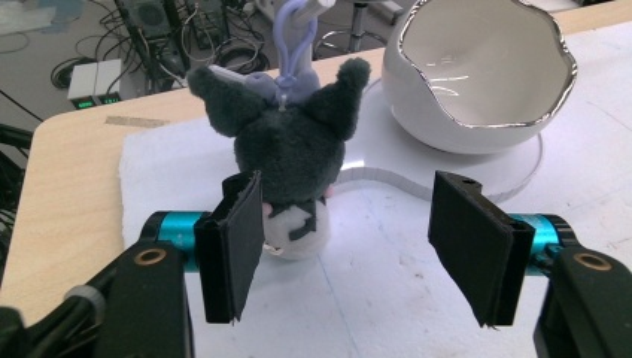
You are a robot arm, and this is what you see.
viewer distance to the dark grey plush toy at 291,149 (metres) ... 0.169
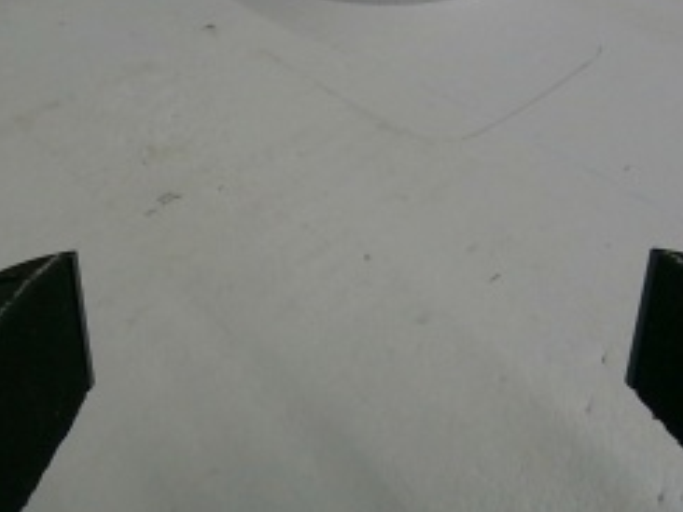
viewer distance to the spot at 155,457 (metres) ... 0.162
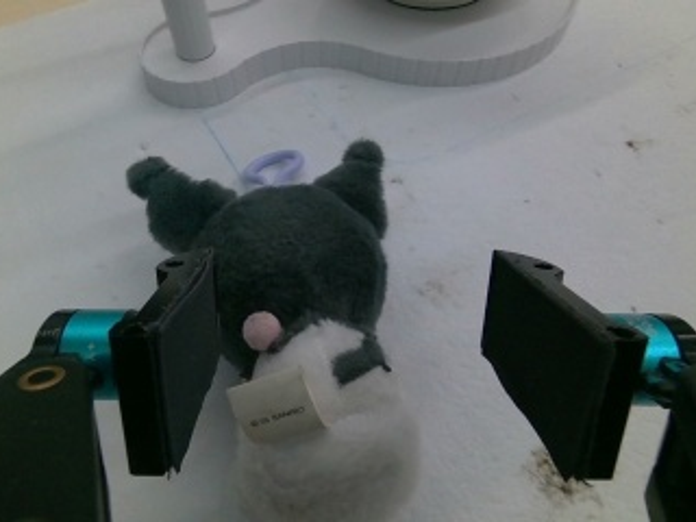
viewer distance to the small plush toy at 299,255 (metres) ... 0.130
